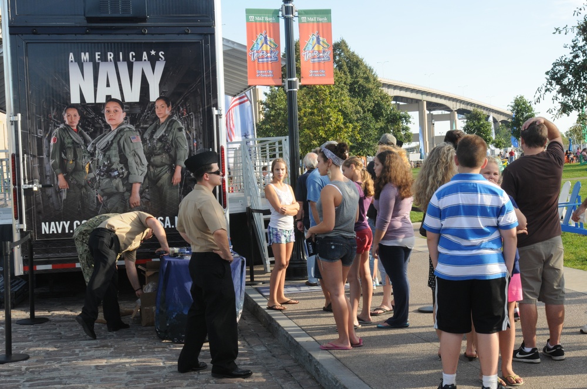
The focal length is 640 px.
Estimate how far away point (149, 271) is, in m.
7.918
